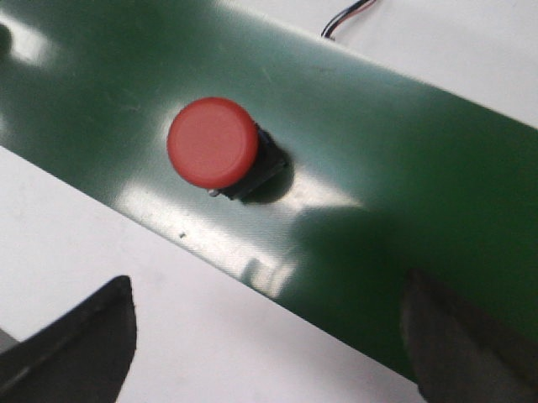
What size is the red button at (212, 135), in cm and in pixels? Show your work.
Real span ~ 3.3 cm
Edges: (212, 97), (212, 188)
Apparent span = 188 - 97 = 91 px
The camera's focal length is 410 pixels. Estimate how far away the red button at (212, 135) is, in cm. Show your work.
Distance = focal length * real span / apparent span = 410 * 3.3 / 91 = 14.9 cm
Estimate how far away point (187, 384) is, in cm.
30.9
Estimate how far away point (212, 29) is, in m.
0.247
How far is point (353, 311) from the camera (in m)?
0.223
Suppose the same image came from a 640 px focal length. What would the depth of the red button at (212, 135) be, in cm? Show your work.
Distance = focal length * real span / apparent span = 640 * 3.3 / 91 = 23.2 cm
